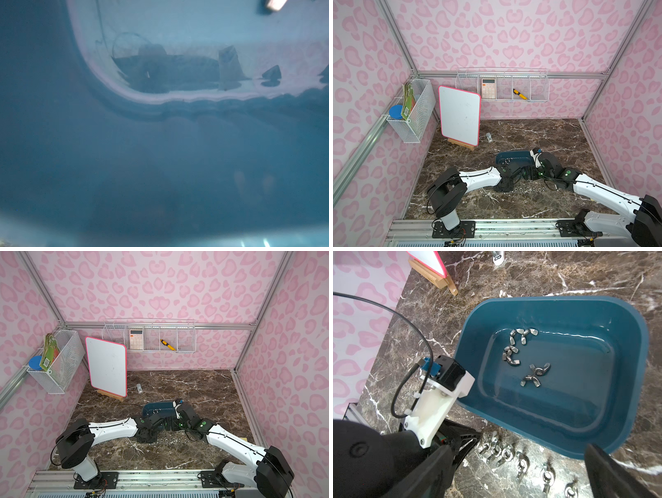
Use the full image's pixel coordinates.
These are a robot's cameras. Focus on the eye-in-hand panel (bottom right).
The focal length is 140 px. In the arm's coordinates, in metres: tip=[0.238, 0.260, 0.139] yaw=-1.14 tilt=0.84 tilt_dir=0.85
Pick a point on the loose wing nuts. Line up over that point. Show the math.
Loose wing nuts: pixel (539, 368)
Where the gripper would land: (538, 442)
Error right in the picture ~ -0.011 m
Error up in the picture ~ 0.095 m
Picture right, in the arm's axes = (cos(yaw), sin(yaw)) = (cos(-1.14), sin(-1.14)) = (0.418, -0.909)
Picture up, in the arm's axes = (-sin(yaw), cos(yaw)) = (0.909, 0.418)
Move = error right * picture right + error up * picture up = -0.011 * (0.418, -0.909) + 0.095 * (0.909, 0.418) = (0.082, 0.050) m
New position = tip + move = (0.238, 0.260) + (0.082, 0.050) = (0.320, 0.310) m
Length of the move = sqrt(0.082**2 + 0.050**2) = 0.096 m
Lined up before the move (within 0.02 m)? 0.096 >= 0.02, so no
